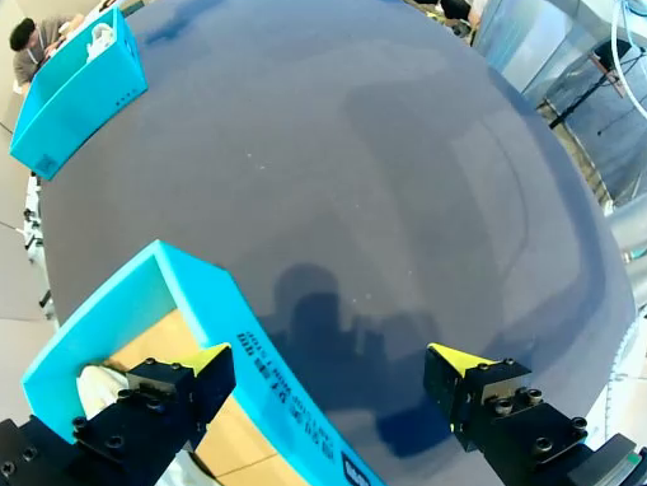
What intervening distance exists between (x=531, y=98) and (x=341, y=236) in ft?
3.013

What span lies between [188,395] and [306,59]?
0.485 m

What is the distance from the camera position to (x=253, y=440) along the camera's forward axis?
0.801 ft

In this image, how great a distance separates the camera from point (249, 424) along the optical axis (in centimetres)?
25.0

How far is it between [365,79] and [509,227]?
1.039 ft

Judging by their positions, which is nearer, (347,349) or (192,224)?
(347,349)

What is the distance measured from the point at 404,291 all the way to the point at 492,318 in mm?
130

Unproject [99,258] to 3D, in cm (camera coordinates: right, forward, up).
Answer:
(-33.5, 29.8, -2.2)

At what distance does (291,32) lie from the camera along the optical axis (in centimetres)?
41.0

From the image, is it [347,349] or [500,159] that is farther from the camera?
[500,159]

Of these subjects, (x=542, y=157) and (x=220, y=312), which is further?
(x=542, y=157)

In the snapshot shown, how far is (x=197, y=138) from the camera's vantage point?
34.4 centimetres

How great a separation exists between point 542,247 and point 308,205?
354 mm

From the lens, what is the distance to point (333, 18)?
427 millimetres

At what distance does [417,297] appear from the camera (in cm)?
29.3

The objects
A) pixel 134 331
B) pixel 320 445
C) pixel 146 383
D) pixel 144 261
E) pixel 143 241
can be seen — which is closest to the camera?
pixel 146 383

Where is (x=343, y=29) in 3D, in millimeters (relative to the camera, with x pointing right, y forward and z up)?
(37, 414, 428)

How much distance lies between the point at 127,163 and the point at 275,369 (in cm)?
38.2

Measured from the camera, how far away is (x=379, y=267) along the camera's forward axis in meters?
0.301

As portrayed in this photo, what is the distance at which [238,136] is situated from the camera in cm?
34.3

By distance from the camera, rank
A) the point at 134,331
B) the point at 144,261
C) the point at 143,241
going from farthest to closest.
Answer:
the point at 143,241, the point at 134,331, the point at 144,261

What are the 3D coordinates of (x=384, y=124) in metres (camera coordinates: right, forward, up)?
(0.086, 0.351, 0.170)

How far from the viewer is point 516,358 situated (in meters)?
0.272
